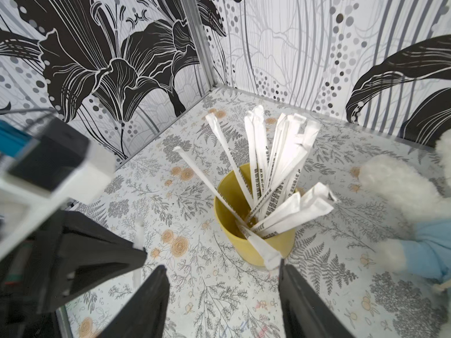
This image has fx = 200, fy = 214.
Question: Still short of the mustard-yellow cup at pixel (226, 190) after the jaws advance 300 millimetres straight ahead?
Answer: No

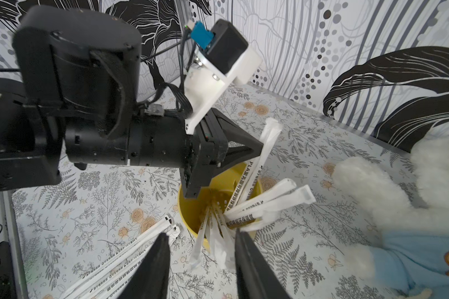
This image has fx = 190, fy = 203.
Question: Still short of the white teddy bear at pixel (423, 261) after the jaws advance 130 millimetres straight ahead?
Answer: No

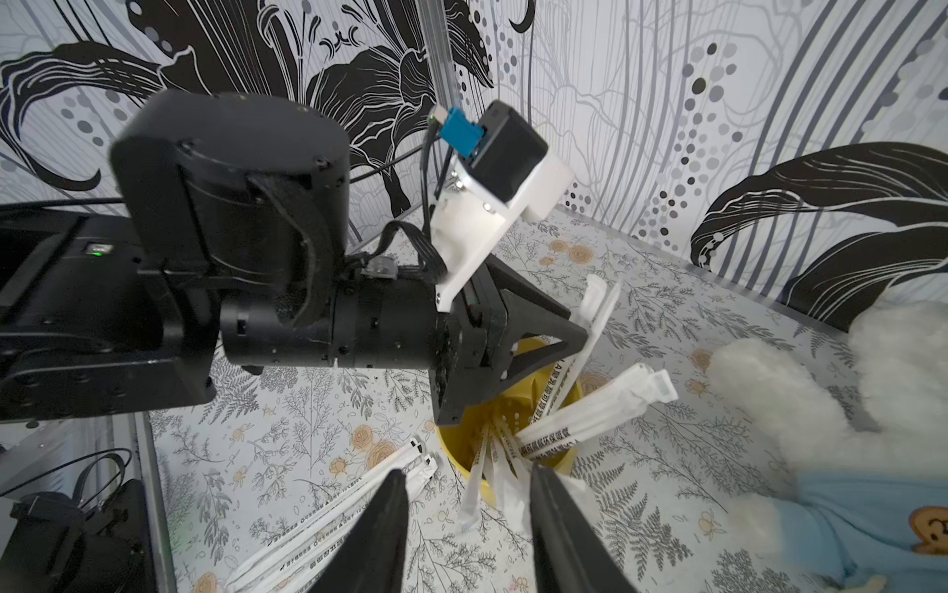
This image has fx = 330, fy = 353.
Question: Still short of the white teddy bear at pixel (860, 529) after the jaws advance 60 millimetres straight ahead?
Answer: Yes

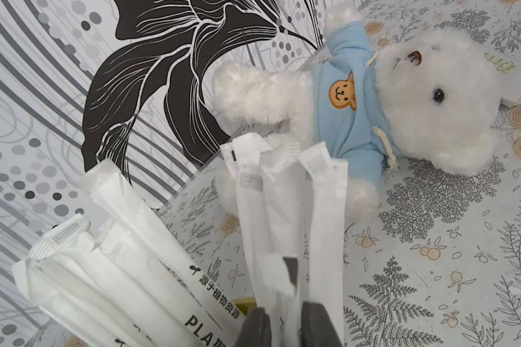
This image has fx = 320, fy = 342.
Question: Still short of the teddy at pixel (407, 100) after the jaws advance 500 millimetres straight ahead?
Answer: No

